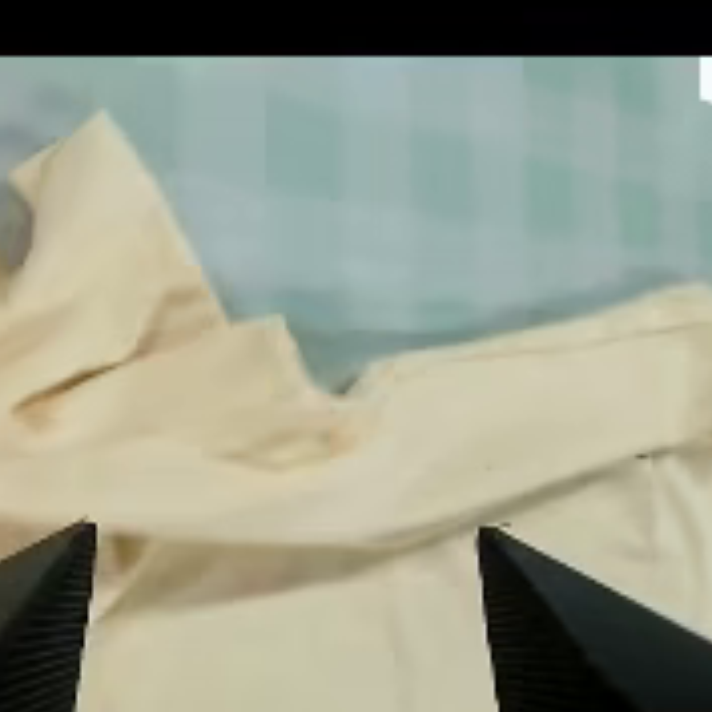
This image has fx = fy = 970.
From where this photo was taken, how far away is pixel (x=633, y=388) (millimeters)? 522 mm
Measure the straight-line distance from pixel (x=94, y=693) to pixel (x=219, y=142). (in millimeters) 203 mm
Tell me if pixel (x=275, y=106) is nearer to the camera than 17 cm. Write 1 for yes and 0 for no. 0
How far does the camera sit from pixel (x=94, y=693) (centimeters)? 31.7 cm
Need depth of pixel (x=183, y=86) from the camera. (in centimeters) 35.5 cm
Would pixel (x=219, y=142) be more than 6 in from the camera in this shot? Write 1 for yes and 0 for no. 1
